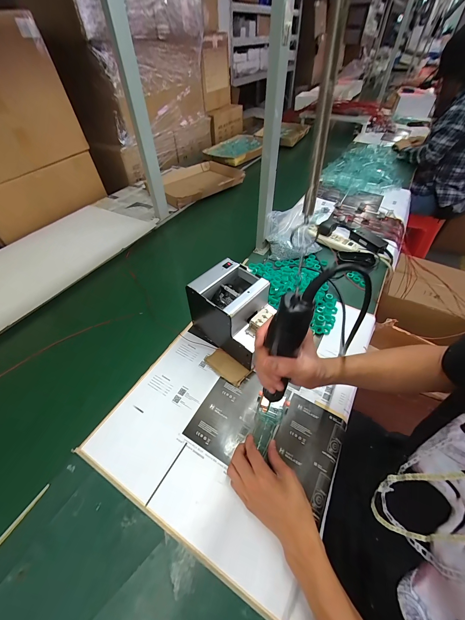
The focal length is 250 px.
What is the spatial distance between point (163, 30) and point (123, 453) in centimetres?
167.8

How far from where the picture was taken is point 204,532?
37.7 centimetres

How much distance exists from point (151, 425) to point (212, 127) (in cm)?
183.8

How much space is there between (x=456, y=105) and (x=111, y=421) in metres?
1.867

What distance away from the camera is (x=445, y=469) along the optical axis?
293mm

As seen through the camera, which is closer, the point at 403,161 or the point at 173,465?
the point at 173,465

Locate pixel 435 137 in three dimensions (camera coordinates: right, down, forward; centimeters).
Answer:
(102.4, -87.0, 125.9)

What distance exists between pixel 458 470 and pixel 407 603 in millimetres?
155

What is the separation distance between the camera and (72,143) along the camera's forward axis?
3.496ft

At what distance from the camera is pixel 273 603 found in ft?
1.092

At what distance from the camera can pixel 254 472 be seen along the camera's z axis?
0.382 metres

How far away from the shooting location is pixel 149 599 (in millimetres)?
331

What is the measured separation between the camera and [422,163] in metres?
1.327

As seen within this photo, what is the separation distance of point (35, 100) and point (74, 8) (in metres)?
0.331

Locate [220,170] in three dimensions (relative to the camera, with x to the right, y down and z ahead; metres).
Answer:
(-0.063, -0.709, 1.268)

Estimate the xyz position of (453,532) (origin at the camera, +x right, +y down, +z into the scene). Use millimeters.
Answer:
(233, 235, 263)

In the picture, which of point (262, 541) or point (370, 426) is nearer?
point (262, 541)

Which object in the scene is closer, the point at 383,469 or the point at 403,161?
the point at 383,469

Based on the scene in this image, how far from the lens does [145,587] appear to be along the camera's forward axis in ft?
1.111

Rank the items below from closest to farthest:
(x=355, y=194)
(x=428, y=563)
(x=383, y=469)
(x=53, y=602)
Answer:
(x=428, y=563)
(x=53, y=602)
(x=383, y=469)
(x=355, y=194)

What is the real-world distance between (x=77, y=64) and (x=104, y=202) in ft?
1.734

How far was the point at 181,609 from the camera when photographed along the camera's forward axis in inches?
12.85

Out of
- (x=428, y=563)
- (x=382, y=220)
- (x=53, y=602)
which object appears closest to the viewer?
(x=428, y=563)
